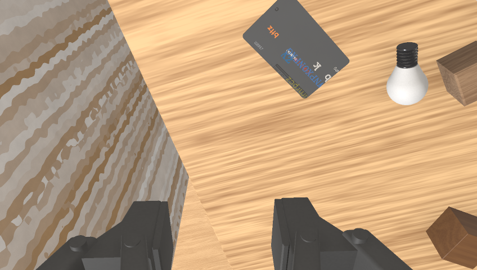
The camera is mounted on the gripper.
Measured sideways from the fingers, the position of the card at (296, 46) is 65 mm right.
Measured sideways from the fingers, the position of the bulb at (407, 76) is 156 mm right.
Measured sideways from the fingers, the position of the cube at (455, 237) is 246 mm right.
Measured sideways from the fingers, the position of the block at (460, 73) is 195 mm right.
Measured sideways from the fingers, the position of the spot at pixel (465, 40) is 213 mm right.
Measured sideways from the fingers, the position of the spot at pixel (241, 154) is 18 mm right.
